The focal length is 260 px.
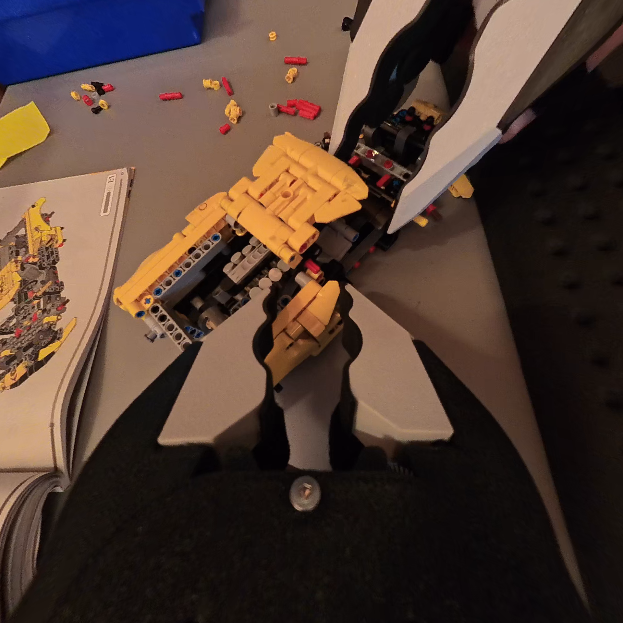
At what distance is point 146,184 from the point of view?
24.7 centimetres

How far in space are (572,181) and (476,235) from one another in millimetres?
60

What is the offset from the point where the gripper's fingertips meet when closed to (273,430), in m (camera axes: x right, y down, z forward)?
(-0.024, 0.090, 0.014)

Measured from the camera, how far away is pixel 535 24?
3.69 inches

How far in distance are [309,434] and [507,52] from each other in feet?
0.666

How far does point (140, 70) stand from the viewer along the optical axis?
299 millimetres

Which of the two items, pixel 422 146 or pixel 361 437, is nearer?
pixel 361 437

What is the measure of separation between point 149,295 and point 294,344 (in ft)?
0.312

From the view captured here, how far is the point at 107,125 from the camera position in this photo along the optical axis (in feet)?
0.914

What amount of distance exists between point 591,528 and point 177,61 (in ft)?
1.665

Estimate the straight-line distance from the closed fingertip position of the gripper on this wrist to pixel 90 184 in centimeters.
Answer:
26.1

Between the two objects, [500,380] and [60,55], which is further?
[60,55]

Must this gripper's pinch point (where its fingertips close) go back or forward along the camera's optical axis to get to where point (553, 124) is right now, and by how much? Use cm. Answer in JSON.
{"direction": "forward", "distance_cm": 3.0}

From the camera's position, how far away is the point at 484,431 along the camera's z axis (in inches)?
2.55

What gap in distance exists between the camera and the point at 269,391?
75mm

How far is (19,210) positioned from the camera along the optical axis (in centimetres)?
25.7

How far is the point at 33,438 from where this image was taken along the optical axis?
0.172m

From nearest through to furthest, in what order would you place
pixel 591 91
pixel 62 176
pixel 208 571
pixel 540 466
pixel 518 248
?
1. pixel 208 571
2. pixel 540 466
3. pixel 518 248
4. pixel 591 91
5. pixel 62 176

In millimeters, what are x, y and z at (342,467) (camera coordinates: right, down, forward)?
(19, 93, 156)

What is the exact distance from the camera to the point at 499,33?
99 millimetres

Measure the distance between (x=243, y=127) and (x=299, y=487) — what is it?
0.977 ft

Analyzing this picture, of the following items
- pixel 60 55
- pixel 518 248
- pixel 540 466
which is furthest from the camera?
pixel 60 55

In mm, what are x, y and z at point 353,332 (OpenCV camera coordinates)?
(17, 8, 102)

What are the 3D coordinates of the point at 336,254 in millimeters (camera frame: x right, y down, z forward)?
(16, -37, 167)

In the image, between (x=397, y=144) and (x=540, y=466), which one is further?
(x=397, y=144)

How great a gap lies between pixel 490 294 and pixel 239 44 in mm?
365

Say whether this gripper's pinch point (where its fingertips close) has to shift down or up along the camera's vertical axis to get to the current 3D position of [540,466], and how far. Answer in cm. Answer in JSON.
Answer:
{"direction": "down", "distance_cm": 10.0}
